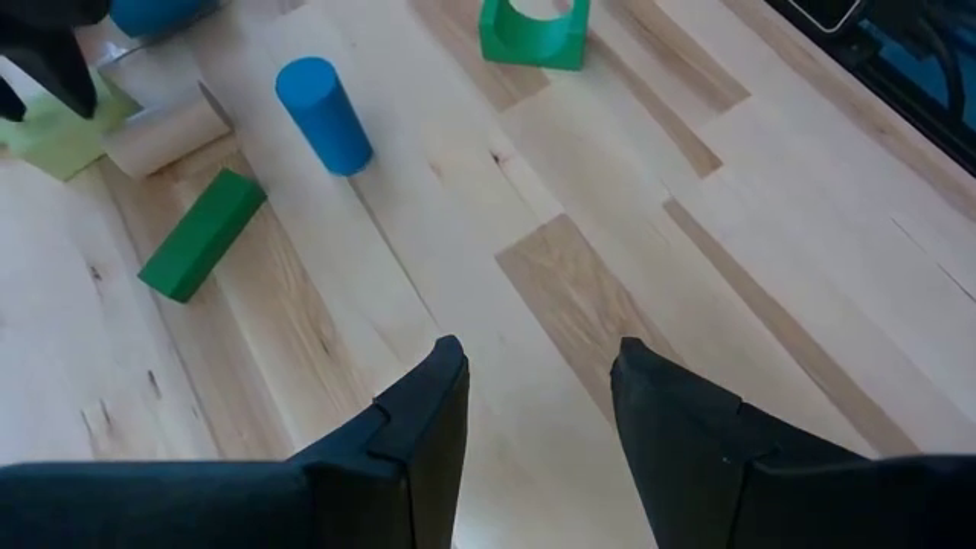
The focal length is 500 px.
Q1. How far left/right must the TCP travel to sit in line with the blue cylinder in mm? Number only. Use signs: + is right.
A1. -91

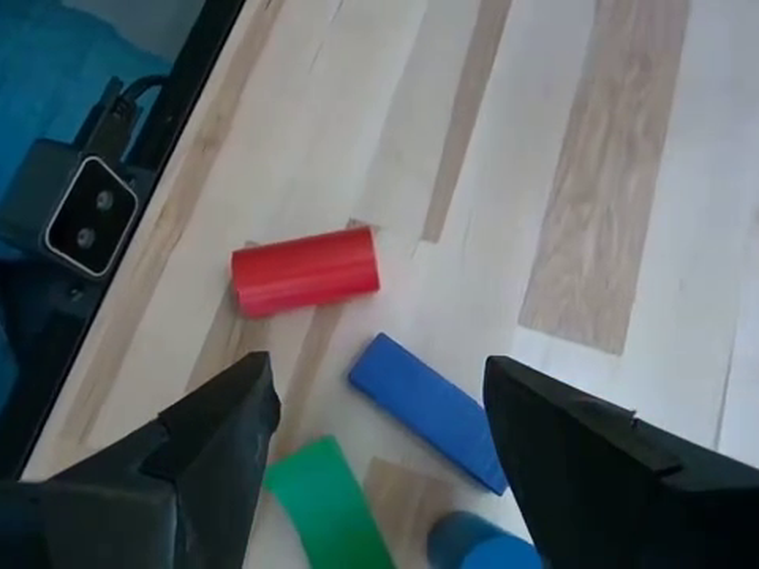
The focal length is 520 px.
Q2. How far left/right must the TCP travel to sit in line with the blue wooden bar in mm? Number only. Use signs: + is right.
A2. +27

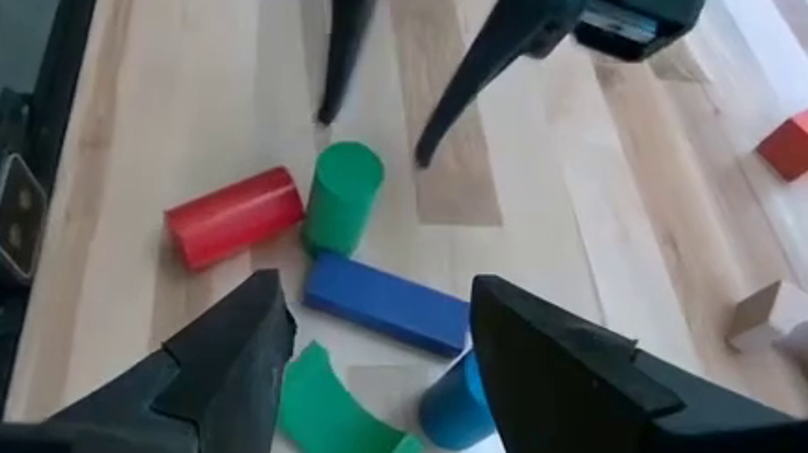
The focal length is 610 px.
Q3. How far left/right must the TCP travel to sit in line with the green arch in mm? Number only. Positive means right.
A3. -3

